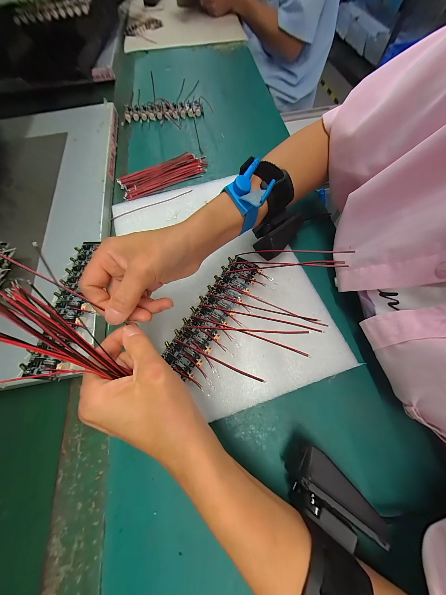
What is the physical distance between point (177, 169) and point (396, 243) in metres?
0.331

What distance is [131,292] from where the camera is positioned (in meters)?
0.149

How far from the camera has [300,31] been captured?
2.172ft

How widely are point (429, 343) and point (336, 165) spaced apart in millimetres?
186

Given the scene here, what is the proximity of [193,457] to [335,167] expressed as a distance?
0.933 ft

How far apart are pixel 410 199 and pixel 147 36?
92.9 cm

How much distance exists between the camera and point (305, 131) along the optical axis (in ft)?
0.715

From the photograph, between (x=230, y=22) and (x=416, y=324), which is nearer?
(x=416, y=324)

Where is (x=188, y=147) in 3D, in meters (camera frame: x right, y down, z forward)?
(-0.063, -0.279, 0.369)

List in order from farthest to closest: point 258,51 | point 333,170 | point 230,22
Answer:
point 258,51
point 230,22
point 333,170

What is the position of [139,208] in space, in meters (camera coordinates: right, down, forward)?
(-0.124, -0.133, 0.298)

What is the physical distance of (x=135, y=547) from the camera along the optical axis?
0.160 metres

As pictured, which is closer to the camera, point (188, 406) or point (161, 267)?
point (188, 406)

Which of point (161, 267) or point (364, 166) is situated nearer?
point (161, 267)

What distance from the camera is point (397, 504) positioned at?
16.6cm

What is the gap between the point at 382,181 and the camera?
6.79 inches

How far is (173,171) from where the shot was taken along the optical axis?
1.110 ft

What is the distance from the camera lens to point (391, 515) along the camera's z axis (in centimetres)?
16.1

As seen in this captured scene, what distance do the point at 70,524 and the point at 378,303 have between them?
33.8 centimetres

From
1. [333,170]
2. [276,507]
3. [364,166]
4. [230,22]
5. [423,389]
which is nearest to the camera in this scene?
[276,507]

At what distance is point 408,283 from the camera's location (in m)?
0.170

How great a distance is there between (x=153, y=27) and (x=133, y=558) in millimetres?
1166

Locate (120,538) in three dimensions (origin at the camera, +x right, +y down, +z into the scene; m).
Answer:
(-0.083, 0.197, 0.162)
